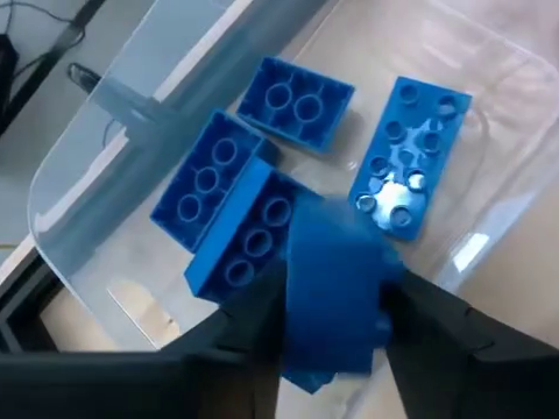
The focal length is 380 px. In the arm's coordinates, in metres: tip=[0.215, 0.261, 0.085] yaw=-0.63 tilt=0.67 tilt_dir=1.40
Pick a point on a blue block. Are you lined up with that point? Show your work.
Blue block: pixel (328, 292)
Where the gripper would land, going straight down: (329, 278)
Gap right in the picture ≈ 0.007 m
Gap up in the picture ≈ -0.005 m
Picture right, in the arm's axes = (cos(yaw), sin(yaw)) = (cos(-0.63), sin(-0.63)) = (0.808, -0.589)
Picture up, in the arm's axes = (-sin(yaw), cos(yaw)) = (0.589, 0.808)
Move = gap right × picture right + gap up × picture up = 0.007 × (0.808, -0.589) + (-0.005) × (0.589, 0.808) = (0.003, -0.008) m
Goal = tip + move = (0.215, 0.261) + (0.003, -0.008) = (0.218, 0.253) m
Length of the move = √(0.003² + (-0.008)²) = 0.009 m
Lined up (within 0.02 m)? 0.009 < 0.02, so yes
